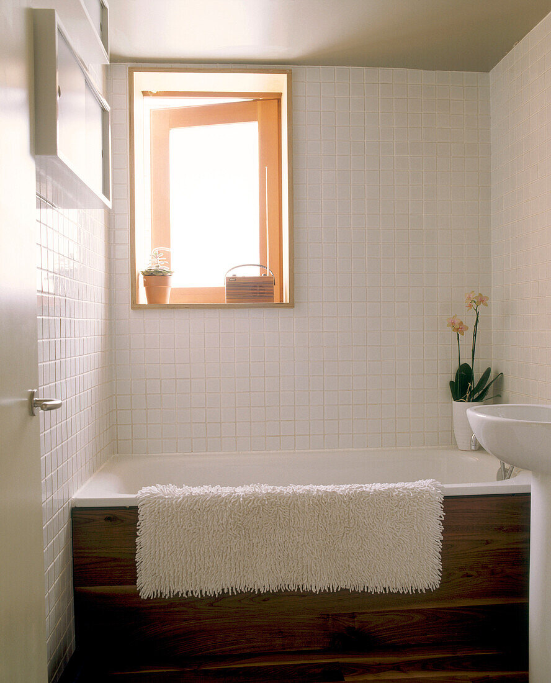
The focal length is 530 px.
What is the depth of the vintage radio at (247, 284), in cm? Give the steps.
Edges: (224, 283), (275, 283)
True size ≈ 24.0 cm
Size in pixels = 275 − 224 = 51 px
Distance from the camera = focal length × true size / size in pixels = 530 × 24.0 / 51 = 249.4 cm
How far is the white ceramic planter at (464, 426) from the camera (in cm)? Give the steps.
Edges: (466, 401), (464, 451)
True size ≈ 23.1 cm
Size in pixels = √((466 − 464)² + (451 − 401)²) = 50 px
Distance from the camera = focal length × true size / size in pixels = 530 × 23.1 / 50 = 244.9 cm
